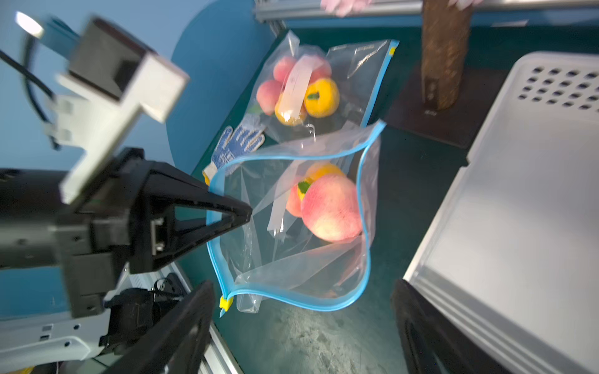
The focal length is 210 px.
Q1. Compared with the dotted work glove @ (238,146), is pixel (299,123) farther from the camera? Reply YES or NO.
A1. NO

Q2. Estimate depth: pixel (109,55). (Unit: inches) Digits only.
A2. 4.1

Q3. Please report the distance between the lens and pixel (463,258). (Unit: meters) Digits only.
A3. 0.276

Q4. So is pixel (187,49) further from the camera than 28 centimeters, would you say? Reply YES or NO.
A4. YES

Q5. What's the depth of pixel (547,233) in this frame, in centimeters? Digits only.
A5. 25.0

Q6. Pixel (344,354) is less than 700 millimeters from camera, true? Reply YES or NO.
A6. YES

